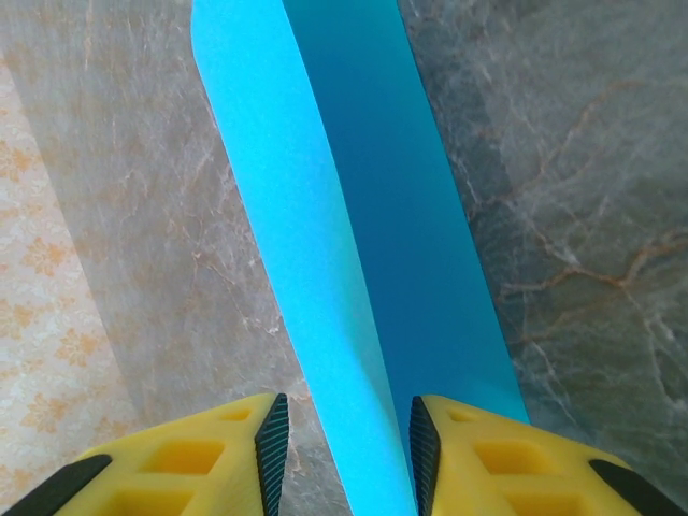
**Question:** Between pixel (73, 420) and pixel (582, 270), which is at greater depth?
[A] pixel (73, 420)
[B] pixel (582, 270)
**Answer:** [A]

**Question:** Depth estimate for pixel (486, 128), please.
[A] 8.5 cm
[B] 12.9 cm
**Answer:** [A]

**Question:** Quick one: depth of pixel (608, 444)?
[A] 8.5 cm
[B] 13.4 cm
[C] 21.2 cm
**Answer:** [A]

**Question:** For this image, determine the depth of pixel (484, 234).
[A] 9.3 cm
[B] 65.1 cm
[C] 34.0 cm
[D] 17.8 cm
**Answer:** [A]

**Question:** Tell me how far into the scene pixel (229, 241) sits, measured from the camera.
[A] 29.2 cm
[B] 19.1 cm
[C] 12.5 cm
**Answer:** [B]

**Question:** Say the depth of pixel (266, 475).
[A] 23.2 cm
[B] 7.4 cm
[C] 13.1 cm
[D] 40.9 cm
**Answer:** [B]

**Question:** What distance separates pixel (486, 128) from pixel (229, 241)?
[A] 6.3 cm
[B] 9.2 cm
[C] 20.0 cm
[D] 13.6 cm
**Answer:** [D]

